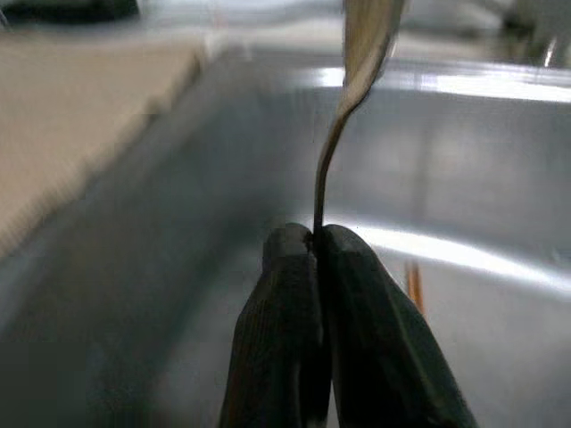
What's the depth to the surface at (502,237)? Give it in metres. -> 0.326
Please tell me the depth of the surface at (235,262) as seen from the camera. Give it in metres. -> 0.327
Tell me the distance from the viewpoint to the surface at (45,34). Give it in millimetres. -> 352
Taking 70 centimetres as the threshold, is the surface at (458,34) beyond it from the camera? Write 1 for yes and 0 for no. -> 0
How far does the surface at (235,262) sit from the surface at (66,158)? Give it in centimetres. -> 16.8
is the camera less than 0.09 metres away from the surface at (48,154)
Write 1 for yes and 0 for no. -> 0
